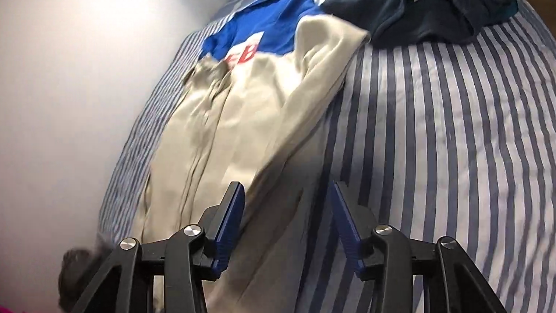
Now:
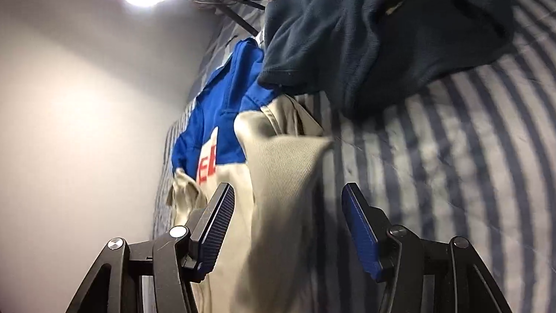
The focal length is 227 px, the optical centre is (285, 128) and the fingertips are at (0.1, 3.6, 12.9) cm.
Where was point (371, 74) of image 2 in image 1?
[394, 25]
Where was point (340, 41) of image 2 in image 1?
[383, 3]
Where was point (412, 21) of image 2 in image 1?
[425, 8]
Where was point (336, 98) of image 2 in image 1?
[369, 30]
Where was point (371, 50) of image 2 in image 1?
[398, 13]
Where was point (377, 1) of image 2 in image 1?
out of view
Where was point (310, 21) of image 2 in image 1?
out of view
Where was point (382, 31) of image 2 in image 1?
[408, 7]
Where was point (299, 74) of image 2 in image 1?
[351, 10]
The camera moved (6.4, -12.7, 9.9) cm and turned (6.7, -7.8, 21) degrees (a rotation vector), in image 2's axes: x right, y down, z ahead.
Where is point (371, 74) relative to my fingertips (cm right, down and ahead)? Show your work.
Match in image 1: (394, 25)
Lens distortion: too large to triangulate
Estimated depth ≈ 18.4 cm
Right of the camera ≈ 7.5 cm
Down from the camera ≈ -4.7 cm
From the fingertips = (right, down, depth) − fingertips = (7.5, -4.7, 18.4) − (0.1, 3.6, 12.9) = (7.4, -8.3, 5.5) cm
Would closing now pinch that exact spot? no
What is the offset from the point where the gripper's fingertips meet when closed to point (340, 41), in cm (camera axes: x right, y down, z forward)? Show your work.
Match in image 1: (383, 3)
Lens distortion: too large to triangulate
Estimated depth ≈ 19.3 cm
Right of the camera ≈ 5.1 cm
Down from the camera ≈ -7.9 cm
From the fingertips = (right, down, depth) − fingertips = (5.1, -7.9, 19.3) − (0.1, 3.6, 12.9) = (5.0, -11.5, 6.4) cm
Would closing now pinch that exact spot? no
